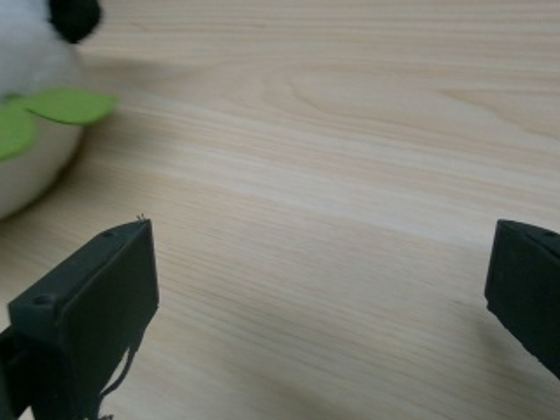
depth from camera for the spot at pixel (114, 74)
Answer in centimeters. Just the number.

22.4

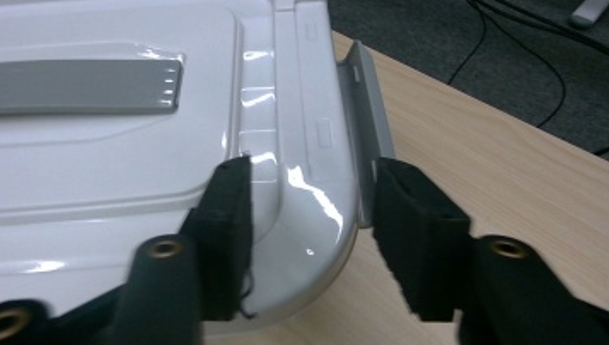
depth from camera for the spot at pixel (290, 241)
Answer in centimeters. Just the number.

9.3

